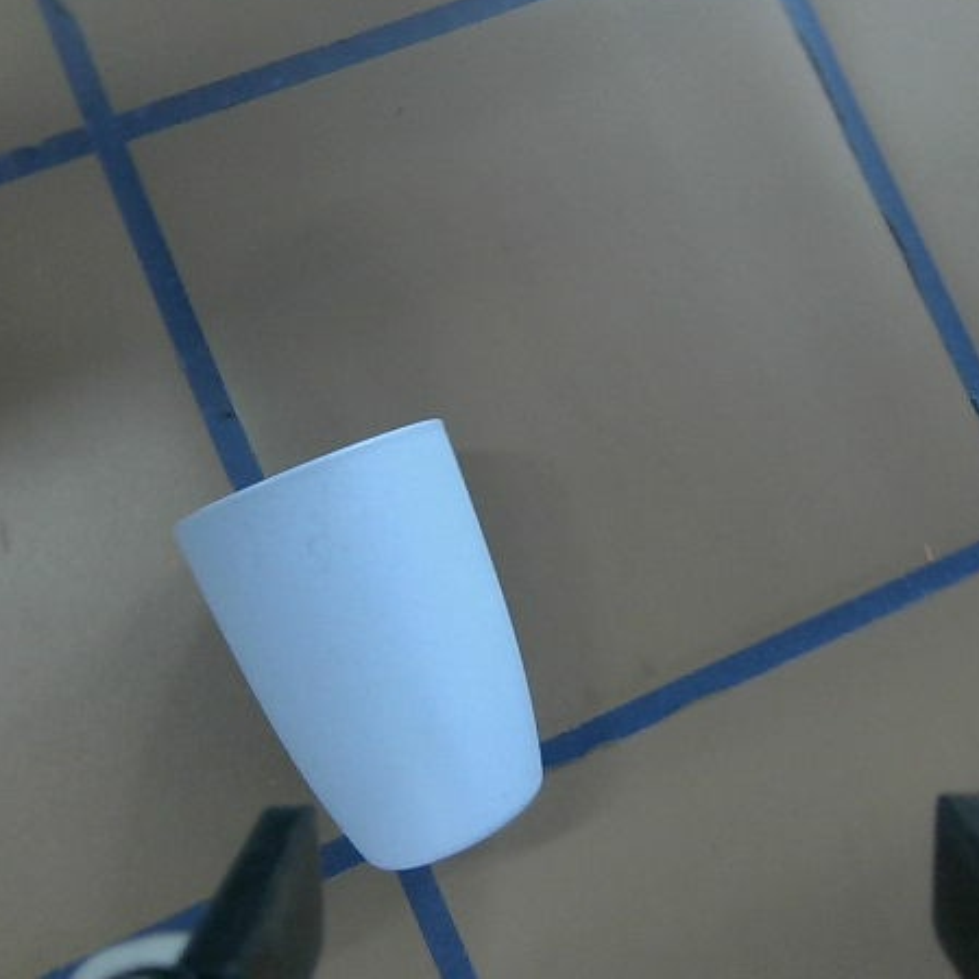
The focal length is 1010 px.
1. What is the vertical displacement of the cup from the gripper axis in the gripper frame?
2.1 cm up
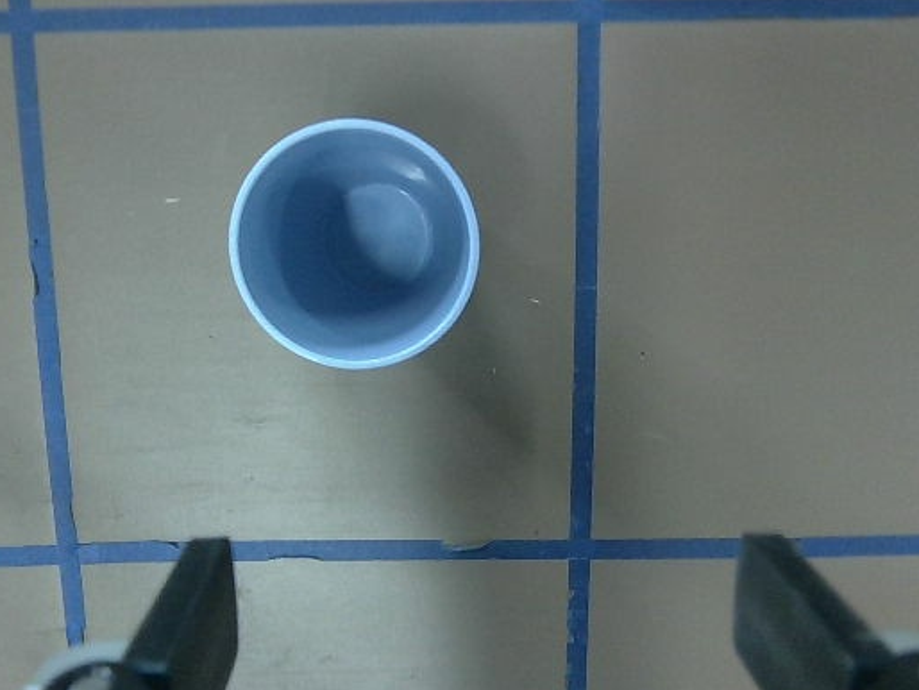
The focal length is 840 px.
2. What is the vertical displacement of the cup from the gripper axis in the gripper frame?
4.1 cm up
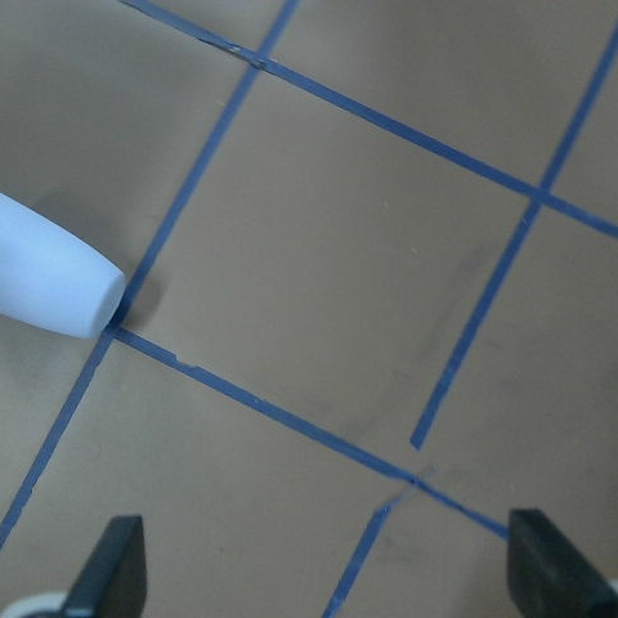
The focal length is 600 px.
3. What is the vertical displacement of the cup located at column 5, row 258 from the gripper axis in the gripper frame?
6.8 cm up
